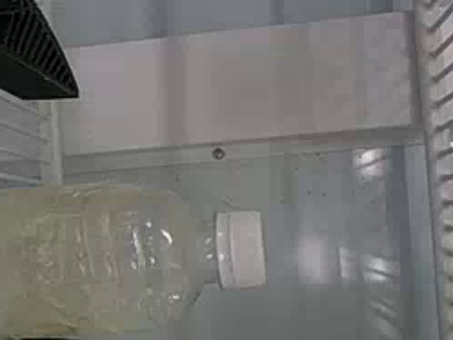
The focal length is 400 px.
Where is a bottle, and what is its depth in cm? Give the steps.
Position in the image: (31, 262)
Endpoints: (73, 188), (81, 333)
Apparent span = √((81 − 73)² + (333 − 188)²) = 145 px
Actual span ≈ 5.5 cm
Depth = focal length × actual span ÷ apparent span = 400 × 5.5 ÷ 145 = 15.2 cm
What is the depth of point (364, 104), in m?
0.285
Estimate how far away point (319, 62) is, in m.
0.288
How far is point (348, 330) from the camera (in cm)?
30.0
